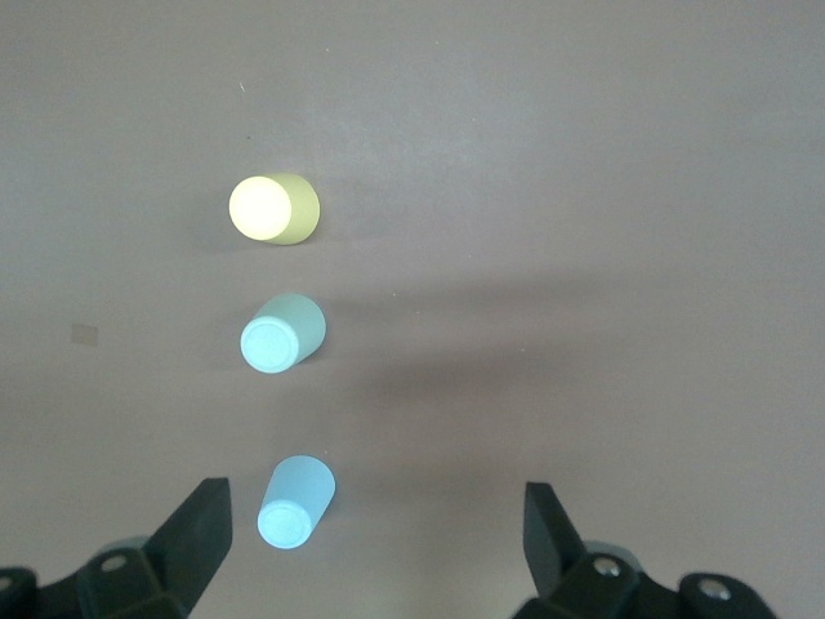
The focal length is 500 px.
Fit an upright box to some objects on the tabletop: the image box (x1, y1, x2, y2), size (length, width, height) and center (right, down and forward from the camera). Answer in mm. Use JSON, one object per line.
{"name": "yellow cup", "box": [229, 173, 320, 245], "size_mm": [67, 63, 84], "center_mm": [-129, -96, 492]}
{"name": "blue cup", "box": [240, 293, 326, 374], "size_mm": [64, 63, 91], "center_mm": [-127, 20, 511]}
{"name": "blue cup", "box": [258, 455, 335, 549], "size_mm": [65, 60, 87], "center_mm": [-124, 207, 551]}

